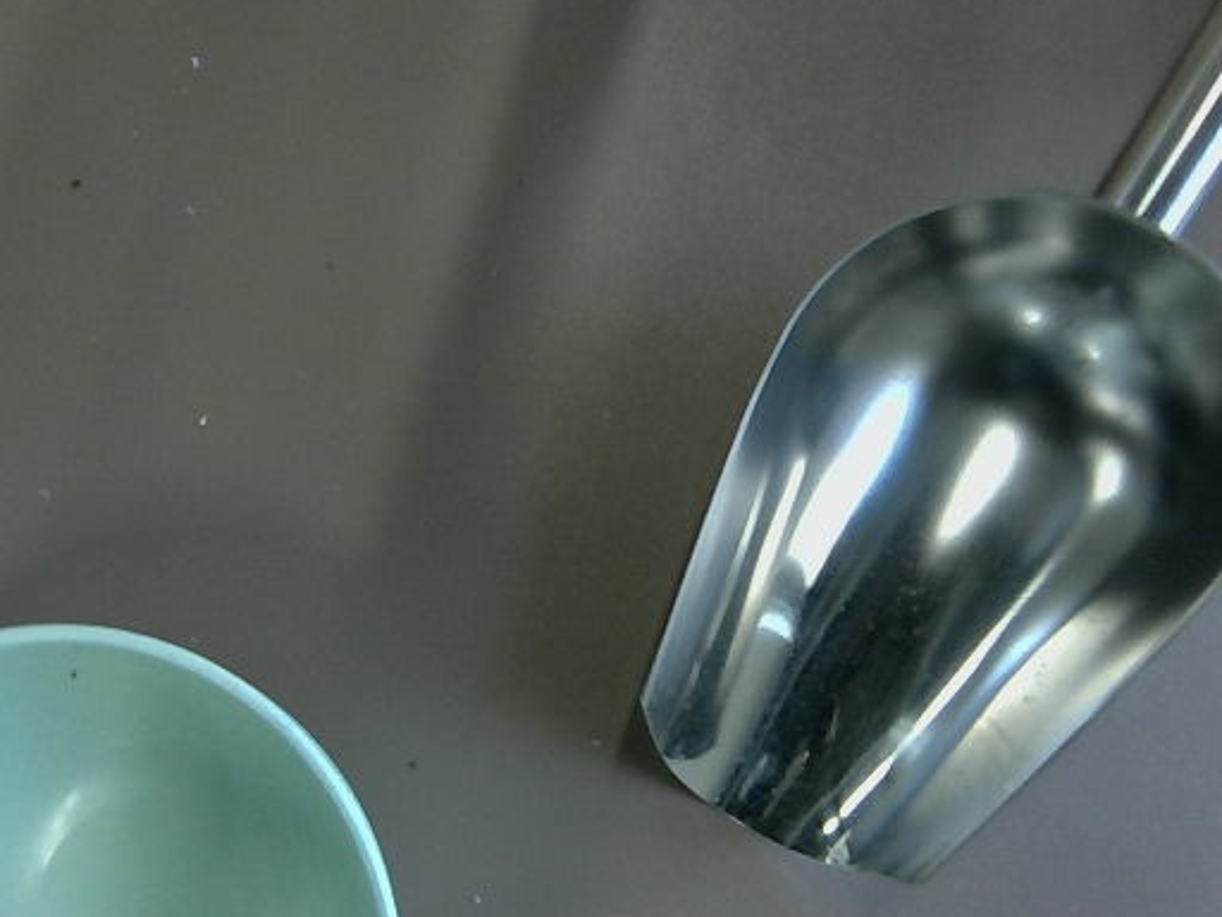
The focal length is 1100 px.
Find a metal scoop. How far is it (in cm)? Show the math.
Location: (986, 490)
Endpoints: (857, 251), (1207, 593)
Span in the image = sqrt((1207 - 857)^2 + (593 - 251)^2) = 489 px
True span: about 9.6 cm
Depth = focal length * true span / span in the image = 1100 * 9.6 / 489 = 21.6 cm
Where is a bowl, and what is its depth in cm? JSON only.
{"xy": [53, 853], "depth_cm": 25.7}
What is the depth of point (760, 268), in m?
0.264
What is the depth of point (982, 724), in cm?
23.2
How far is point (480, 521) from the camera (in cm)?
26.3
